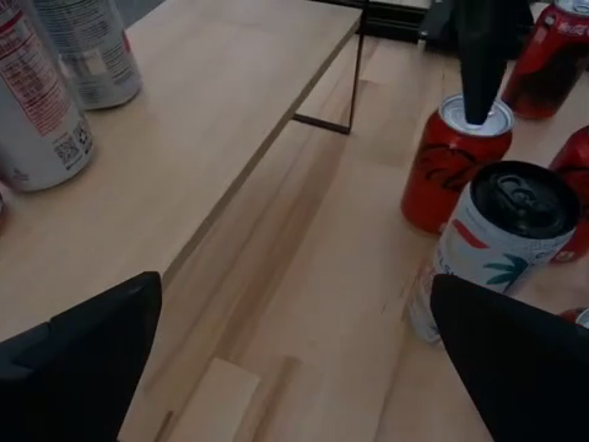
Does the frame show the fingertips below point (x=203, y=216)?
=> yes
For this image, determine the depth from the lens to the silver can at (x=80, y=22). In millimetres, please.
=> approximately 238 mm
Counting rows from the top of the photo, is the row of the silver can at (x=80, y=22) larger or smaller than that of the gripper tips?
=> smaller
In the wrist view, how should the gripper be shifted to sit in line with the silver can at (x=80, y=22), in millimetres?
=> 122 mm left, 89 mm up
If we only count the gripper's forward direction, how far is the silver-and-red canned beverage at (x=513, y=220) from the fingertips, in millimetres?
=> approximately 100 mm
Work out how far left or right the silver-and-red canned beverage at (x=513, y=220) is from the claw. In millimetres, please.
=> 121 mm right
